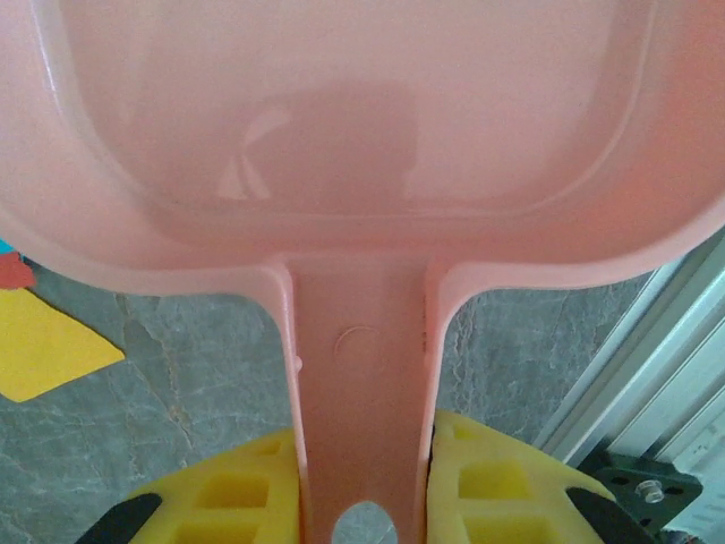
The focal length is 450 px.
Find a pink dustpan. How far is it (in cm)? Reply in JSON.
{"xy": [356, 167], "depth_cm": 8.8}
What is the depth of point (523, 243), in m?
0.078
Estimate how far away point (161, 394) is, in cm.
21.2
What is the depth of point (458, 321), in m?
0.194
